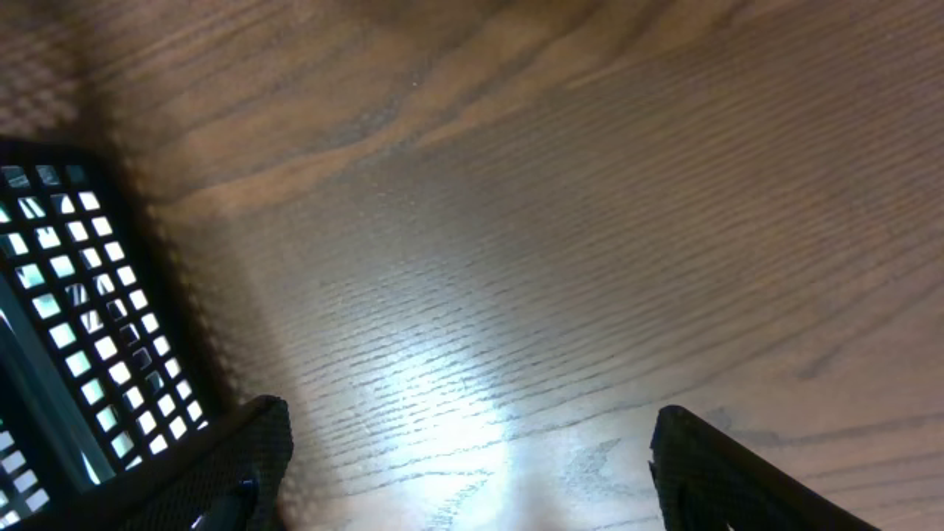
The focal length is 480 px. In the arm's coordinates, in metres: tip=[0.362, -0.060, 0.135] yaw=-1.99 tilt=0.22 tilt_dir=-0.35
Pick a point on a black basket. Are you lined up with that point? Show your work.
Black basket: at (106, 382)
Where the gripper would land: (473, 271)
Offset right in the image ≈ -0.146 m
Offset up in the image ≈ -0.033 m
Image right, in the arm's axes = (cos(yaw), sin(yaw)) = (cos(-1.99), sin(-1.99)) = (-0.407, -0.913)
Image up, in the arm's axes = (-sin(yaw), cos(yaw)) = (0.913, -0.407)
Move = offset right × image right + offset up × image up = -0.146 × (-0.407, -0.913) + (-0.033) × (0.913, -0.407) = (0.029, 0.147) m
New position = tip + move = (0.362, -0.060) + (0.029, 0.147) = (0.391, 0.087) m
Length of the move = √(0.029² + 0.147²) = 0.150 m
Lined up (within 0.02 m)? 0.150 ≥ 0.02, so no
